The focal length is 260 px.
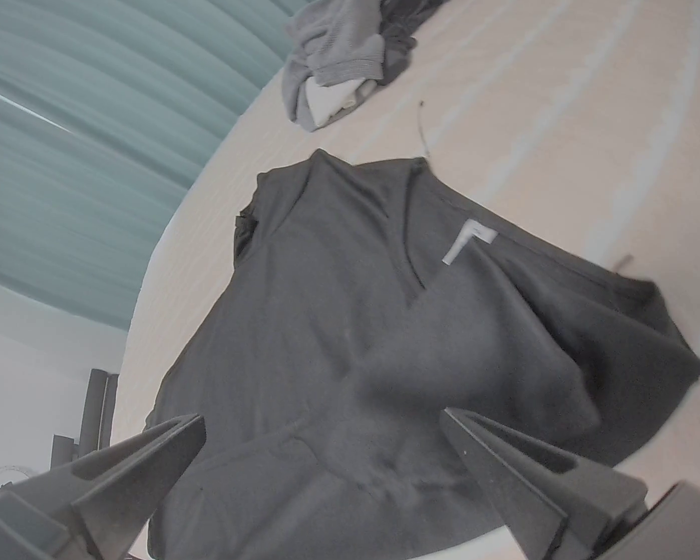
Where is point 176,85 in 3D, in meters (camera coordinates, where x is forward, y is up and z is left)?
(0.994, 1.056, 0.889)

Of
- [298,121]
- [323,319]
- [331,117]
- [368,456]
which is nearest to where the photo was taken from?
[368,456]

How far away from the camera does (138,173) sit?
1212 millimetres

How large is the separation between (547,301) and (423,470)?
0.105 metres

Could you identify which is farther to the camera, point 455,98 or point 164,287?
point 164,287

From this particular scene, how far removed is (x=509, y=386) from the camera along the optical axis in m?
0.109

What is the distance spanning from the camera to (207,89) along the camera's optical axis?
1088 mm

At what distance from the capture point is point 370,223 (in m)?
0.208

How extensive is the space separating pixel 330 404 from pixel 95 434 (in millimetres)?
2411

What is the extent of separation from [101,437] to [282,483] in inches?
91.97

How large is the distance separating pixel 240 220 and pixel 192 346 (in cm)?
20.7

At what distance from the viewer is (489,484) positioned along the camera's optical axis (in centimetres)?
6.0

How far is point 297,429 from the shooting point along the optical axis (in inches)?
6.95

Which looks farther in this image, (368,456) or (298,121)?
(298,121)

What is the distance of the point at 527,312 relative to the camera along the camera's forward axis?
0.118m

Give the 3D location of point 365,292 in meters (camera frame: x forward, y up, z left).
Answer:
(0.187, -0.009, -0.011)

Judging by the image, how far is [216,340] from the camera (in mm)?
303

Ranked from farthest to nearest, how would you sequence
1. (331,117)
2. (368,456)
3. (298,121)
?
(298,121)
(331,117)
(368,456)

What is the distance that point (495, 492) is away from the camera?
0.057 meters

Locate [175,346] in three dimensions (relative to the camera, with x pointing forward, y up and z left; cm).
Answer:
(41.3, -12.6, 32.8)

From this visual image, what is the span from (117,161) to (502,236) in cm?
187.0

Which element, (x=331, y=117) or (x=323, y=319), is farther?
(x=331, y=117)

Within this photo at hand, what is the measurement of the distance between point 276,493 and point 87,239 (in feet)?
7.116
